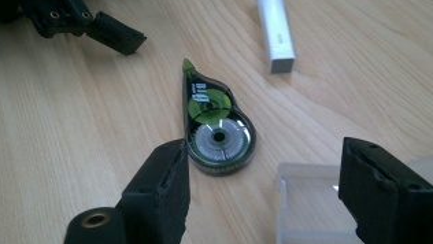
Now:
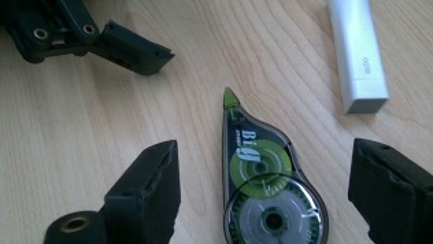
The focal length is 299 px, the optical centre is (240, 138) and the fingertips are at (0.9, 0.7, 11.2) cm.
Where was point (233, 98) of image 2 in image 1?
[189, 64]
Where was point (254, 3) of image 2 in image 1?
[204, 5]
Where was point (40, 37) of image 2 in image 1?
[54, 17]
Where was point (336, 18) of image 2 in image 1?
[260, 10]
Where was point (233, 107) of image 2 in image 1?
[190, 70]
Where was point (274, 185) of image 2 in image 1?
[219, 115]
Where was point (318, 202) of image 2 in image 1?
[249, 125]
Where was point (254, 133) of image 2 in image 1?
[204, 84]
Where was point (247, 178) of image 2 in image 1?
[200, 112]
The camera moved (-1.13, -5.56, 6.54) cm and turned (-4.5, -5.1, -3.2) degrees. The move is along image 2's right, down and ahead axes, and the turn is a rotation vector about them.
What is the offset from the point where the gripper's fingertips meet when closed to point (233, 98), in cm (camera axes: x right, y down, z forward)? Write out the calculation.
Match in image 1: (189, 64)
Lens distortion: small
Corrected for the turn = (189, 64) rotated by (4.5, 5.1, 3.2) degrees = (220, 37)
Parallax in y = 37 - 98 = -61 px
Pixels from centre = 37 - 138 = -101 px
Depth = (focal length * move down - pixels from centre * move ahead) / parallax = (299 * (-5.56) - (-101) * 6.54) / (-61) = (-1662.44 - (-660.54)) / (-61) = -1001.9 / (-61) = 16.4 cm
Right of the camera = (x - centre x) * depth / focal length = (233 - 240) * 16.4 / 299 = -0.4 cm
Down from the camera = (y - centre y) * depth / focal length = (98 - 138) * 16.4 / 299 = -2.2 cm
Offset = (right, down, depth) - fingertips = (-0.4, -2.2, 16.4) - (0.9, 0.7, 11.2) = (-1.3, -2.9, 5.2) cm
Between the fingers? no
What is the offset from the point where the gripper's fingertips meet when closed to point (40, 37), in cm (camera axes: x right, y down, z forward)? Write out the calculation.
Match in image 1: (54, 17)
Lens distortion: small
Corrected for the turn = (54, 17) rotated by (4.5, 5.1, 3.2) degrees = (91, -14)
Parallax in x = 91 - 40 = 51 px
Pixels from centre = 91 - 240 = -149 px
Depth = (focal length * move right - pixels from centre * move ahead) / parallax = (299 * (-1.13) - (-149) * 6.54) / 51 = (-337.87 - (-974.46)) / 51 = 636.59 / 51 = 12.5 cm
Right of the camera ~ -8.5 cm
Down from the camera ~ -4.3 cm
Offset = (right, down, depth) - fingertips = (-8.5, -4.3, 12.5) - (0.9, 0.7, 11.2) = (-9.4, -5.0, 1.3) cm
Between the fingers? no
